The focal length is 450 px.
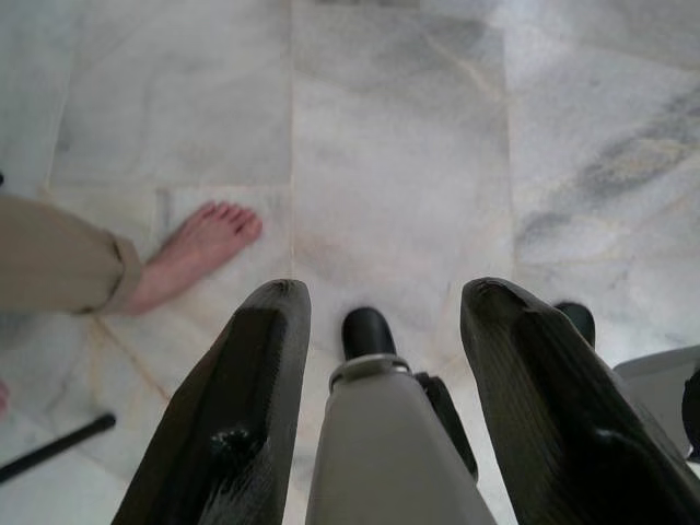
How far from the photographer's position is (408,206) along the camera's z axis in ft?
2.158

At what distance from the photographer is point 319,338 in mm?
651

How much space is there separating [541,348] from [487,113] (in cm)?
66.4

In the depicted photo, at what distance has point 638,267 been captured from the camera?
0.643 metres

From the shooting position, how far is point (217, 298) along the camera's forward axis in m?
0.662

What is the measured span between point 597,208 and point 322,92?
1.472ft

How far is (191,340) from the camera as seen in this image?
2.166ft

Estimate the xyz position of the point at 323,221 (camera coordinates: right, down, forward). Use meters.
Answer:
(-0.048, -0.058, 0.661)

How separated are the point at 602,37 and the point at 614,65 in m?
0.047

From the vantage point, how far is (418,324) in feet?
2.122

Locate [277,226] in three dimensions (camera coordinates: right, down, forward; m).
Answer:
(-0.117, -0.050, 0.664)

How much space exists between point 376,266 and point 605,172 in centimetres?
36.8

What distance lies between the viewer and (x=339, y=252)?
2.156ft

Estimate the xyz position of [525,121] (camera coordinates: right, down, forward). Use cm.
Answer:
(25.7, -20.8, 66.2)

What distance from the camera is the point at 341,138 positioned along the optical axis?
0.668m

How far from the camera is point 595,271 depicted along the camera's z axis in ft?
2.111

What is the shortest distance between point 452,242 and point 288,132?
29.8 centimetres

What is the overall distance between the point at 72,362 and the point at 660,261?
889 millimetres
